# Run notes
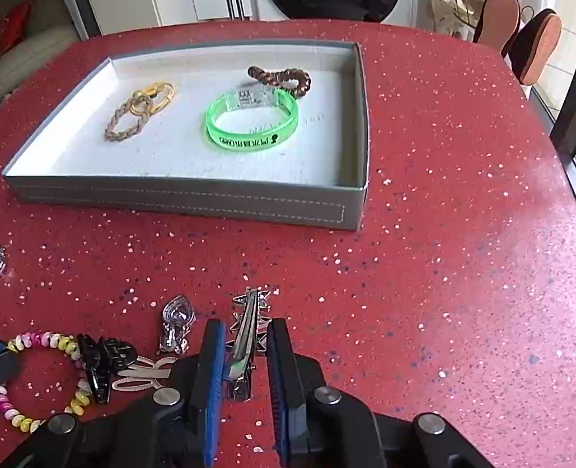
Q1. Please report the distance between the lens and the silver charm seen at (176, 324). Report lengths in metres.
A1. 0.171

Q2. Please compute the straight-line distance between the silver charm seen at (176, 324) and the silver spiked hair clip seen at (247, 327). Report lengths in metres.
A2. 0.068

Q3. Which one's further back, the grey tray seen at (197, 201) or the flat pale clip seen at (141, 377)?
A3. grey tray

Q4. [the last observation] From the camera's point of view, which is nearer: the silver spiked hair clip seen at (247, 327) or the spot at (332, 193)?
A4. silver spiked hair clip seen at (247, 327)

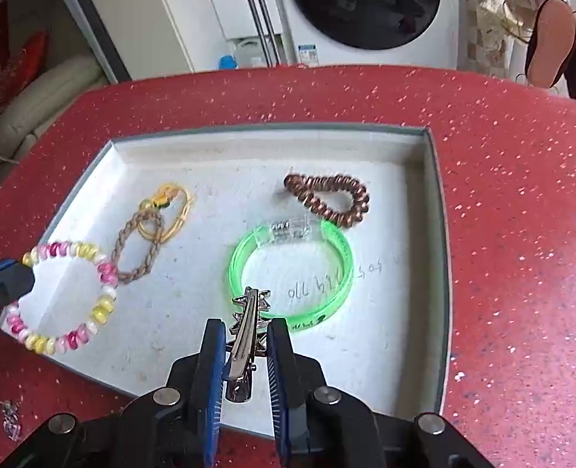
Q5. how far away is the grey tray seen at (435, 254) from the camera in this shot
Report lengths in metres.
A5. 0.186

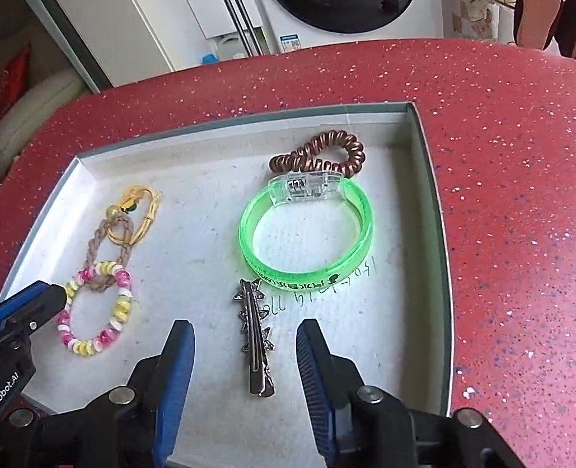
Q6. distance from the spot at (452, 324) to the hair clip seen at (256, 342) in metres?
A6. 0.092

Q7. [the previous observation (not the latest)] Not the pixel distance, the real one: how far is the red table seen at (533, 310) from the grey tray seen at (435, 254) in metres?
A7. 0.079

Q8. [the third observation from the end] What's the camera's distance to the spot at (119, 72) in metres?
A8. 0.348

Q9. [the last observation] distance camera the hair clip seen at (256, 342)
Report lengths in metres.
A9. 0.161

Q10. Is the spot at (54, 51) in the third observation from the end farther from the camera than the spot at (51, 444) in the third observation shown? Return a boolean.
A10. true

